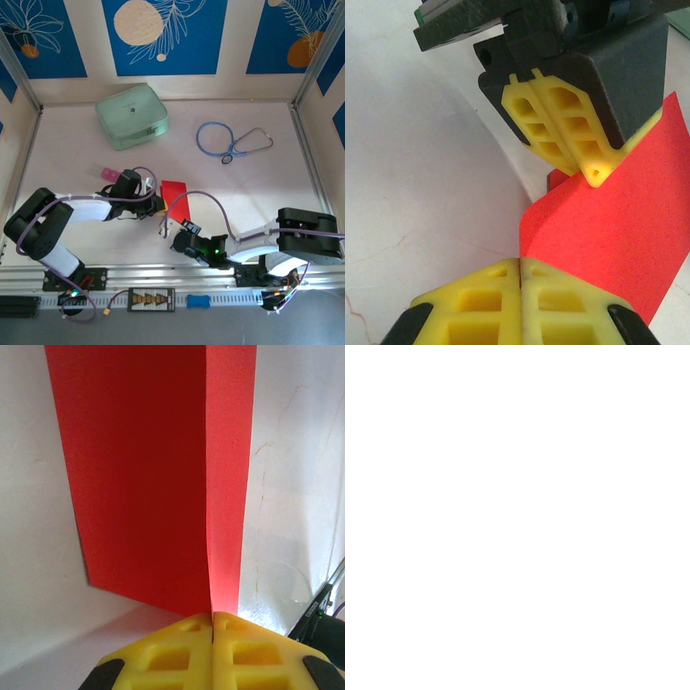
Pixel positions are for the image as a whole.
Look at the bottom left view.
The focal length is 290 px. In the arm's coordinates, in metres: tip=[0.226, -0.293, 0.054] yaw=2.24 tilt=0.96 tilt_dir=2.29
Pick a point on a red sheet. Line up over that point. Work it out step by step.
Red sheet: pixel (143, 477)
Where the gripper would land: (132, 586)
Error right in the picture ~ -0.009 m, ignoring height (the point only appears right of the landing spot because of the viewpoint)
Error up in the picture ~ 0.050 m
Picture right, in the arm's axes = (cos(yaw), sin(yaw)) = (cos(2.24), sin(2.24)) = (-0.620, 0.784)
Picture up, in the arm's axes = (-sin(yaw), cos(yaw)) = (-0.784, -0.620)
Move = error right * picture right + error up * picture up = -0.009 * (-0.620, 0.784) + 0.050 * (-0.784, -0.620) = (-0.034, -0.038) m
Target = tip + move = (0.226, -0.293) + (-0.034, -0.038) = (0.192, -0.331) m
Distance to move = sqrt((-0.034)**2 + (-0.038)**2) = 0.051 m
Lined up before moving (within 0.02 m)? 0.051 >= 0.02, so no
